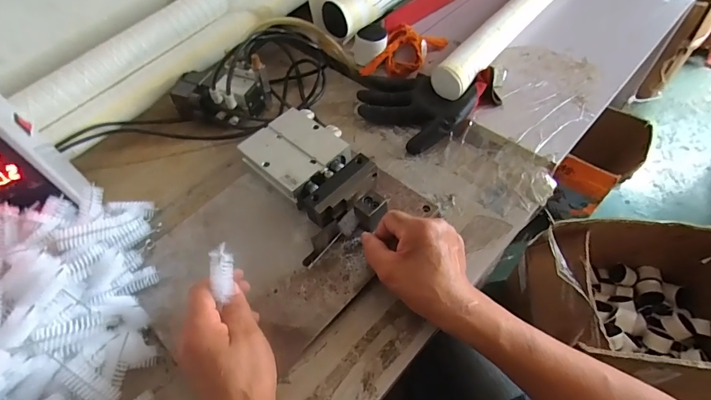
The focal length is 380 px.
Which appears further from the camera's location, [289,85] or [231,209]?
[289,85]

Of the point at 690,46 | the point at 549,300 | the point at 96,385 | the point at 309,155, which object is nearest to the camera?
the point at 96,385

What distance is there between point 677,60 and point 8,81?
200.5 centimetres

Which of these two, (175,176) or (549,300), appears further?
(549,300)

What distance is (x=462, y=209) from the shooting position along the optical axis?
47.3 centimetres

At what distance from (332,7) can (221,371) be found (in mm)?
441

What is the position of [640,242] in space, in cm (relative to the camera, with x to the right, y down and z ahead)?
(75.3, 11.1, 101.3)

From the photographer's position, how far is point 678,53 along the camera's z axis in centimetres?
144.5

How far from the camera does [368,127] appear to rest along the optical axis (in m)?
0.568

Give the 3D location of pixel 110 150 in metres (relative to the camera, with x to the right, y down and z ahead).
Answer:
(-0.364, -0.074, 0.570)

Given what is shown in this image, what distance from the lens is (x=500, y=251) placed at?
0.438 metres

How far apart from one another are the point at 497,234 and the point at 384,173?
157 millimetres

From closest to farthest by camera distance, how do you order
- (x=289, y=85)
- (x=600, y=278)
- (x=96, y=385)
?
(x=96, y=385), (x=289, y=85), (x=600, y=278)

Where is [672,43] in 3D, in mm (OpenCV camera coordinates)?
(1157, -569, 1399)

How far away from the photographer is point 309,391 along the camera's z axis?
36.4 centimetres

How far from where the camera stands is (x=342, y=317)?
0.406 m

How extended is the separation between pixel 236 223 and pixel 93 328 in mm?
175

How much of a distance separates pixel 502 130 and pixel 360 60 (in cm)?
25.1

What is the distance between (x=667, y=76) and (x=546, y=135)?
148.5 centimetres

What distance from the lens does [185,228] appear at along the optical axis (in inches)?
18.67

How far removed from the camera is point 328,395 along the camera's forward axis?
36.1cm

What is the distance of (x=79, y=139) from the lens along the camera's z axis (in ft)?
1.727

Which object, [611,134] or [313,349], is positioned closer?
[313,349]
